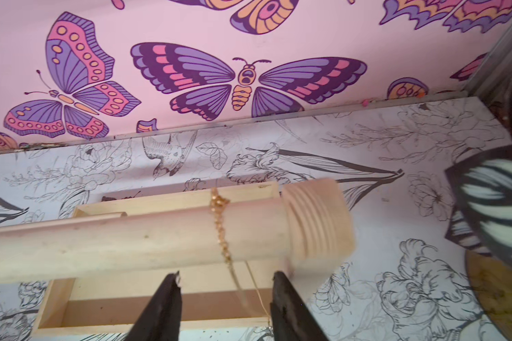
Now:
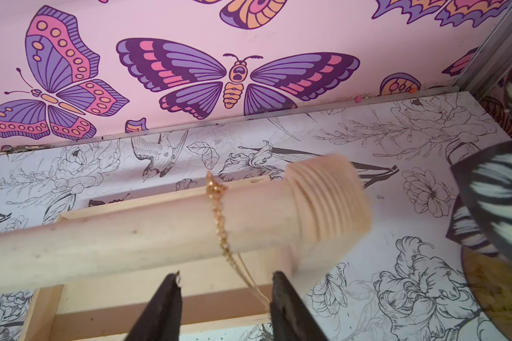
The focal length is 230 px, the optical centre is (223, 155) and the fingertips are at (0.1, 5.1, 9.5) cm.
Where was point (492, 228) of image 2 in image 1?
[481, 226]
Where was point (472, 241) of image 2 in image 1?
[468, 242]
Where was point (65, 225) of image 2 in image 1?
[86, 226]
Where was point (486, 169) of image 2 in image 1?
[476, 173]
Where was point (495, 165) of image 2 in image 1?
[484, 169]
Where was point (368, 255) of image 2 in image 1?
[371, 256]
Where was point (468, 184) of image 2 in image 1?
[460, 186]
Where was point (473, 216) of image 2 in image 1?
[465, 216]
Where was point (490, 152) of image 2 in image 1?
[480, 157]
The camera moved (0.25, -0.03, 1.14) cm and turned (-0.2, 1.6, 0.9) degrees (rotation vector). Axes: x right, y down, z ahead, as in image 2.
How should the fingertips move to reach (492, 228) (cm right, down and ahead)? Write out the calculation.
In image 1: (481, 226)
Lens distortion: small
Corrected for the turn = (481, 226) rotated by (0.2, -1.6, -0.9) degrees = (468, 219)
Disparity in x = 468 - 492 = -24 px
Pixels from centre = 468 - 223 = 245 px
Depth = (focal length × move right - pixels from centre × move ahead) / disparity = (230 × 0.25 - 245 × 1.14) / (-24) = (57.5 - 279.3) / (-24) = -221.8 / (-24) = 9.2 cm
Right of the camera ≈ 10.8 cm
Down from the camera ≈ 2.7 cm
From the fingertips = (right, down, depth) - fingertips = (10.8, 2.7, 9.2) - (0.1, 5.1, 9.5) = (10.7, -2.4, -0.3) cm
If I closed now, would that point be between the fingertips? no
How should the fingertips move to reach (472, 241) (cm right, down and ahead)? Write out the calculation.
In image 1: (468, 242)
Lens distortion: small
Corrected for the turn = (468, 242) rotated by (0.2, -1.6, -0.9) degrees = (456, 235)
Disparity in x = 456 - 472 = -16 px
Pixels from centre = 456 - 223 = 233 px
Depth = (focal length × move right - pixels from centre × move ahead) / disparity = (230 × 0.25 - 233 × 1.14) / (-16) = (57.5 - 265.62) / (-16) = -208.12 / (-16) = 13.0 cm
Right of the camera ≈ 14.1 cm
Down from the camera ≈ 4.5 cm
From the fingertips = (right, down, depth) - fingertips = (14.1, 4.5, 13.0) - (0.1, 5.1, 9.5) = (14.0, -0.6, 3.5) cm
If I closed now, would that point be between the fingertips? no
